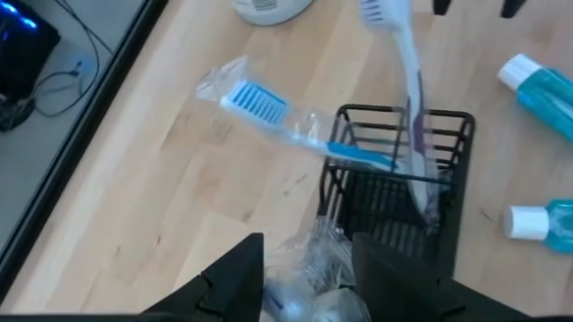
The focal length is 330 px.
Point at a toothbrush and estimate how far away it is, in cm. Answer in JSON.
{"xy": [251, 102], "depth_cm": 13.9}
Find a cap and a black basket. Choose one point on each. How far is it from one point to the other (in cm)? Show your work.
Cap: pixel (521, 66), depth ≈ 24.8 cm
Black basket: pixel (367, 203), depth ≈ 27.3 cm
Gap across the image ≈ 15.3 cm
Depth gap = 27.3 - 24.8 = 2.5 cm
Straight-line distance = √(gap across the image² + depth gap²) = √(15.3² + 2.5²) = 15.5 cm
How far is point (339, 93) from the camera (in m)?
0.315
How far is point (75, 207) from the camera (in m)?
0.385
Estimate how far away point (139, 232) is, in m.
0.342
